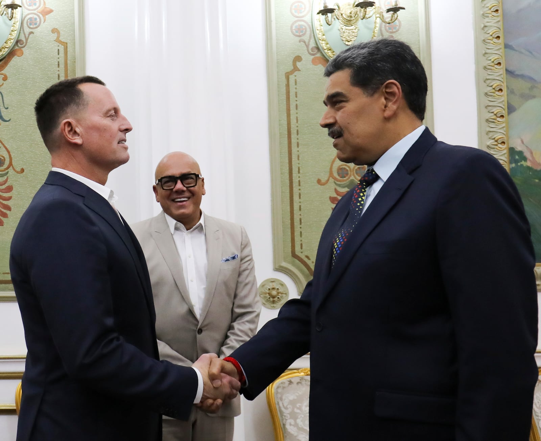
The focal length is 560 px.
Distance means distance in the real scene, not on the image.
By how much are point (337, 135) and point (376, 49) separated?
0.30 metres

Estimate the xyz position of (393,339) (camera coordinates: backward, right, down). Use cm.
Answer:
(-150, 33, 32)

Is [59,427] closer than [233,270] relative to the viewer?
Yes

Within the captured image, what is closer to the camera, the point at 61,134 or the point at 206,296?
the point at 61,134

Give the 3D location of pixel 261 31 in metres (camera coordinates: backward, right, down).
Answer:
(-4.06, -0.07, -1.38)

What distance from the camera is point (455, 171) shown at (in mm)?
1468

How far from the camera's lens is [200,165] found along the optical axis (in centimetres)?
377

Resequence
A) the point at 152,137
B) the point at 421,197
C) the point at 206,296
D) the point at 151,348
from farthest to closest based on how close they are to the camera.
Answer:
1. the point at 152,137
2. the point at 206,296
3. the point at 151,348
4. the point at 421,197

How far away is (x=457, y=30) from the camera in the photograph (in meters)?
4.09

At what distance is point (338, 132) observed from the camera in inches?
72.2

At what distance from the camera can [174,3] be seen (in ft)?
12.7

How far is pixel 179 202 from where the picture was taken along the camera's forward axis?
9.93 ft

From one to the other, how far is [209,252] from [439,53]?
2.36m

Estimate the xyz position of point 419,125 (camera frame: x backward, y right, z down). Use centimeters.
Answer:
(-178, 48, -30)

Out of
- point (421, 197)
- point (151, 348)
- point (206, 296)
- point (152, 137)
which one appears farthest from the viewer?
point (152, 137)

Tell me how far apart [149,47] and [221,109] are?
2.17 feet

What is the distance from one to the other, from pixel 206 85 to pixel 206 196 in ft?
2.53

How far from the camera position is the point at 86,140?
1.89 m

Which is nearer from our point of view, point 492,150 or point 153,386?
point 153,386

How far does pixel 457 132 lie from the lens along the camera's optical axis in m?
4.05

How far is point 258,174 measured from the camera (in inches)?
157

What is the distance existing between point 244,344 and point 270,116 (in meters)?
2.24

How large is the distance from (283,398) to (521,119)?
2636mm
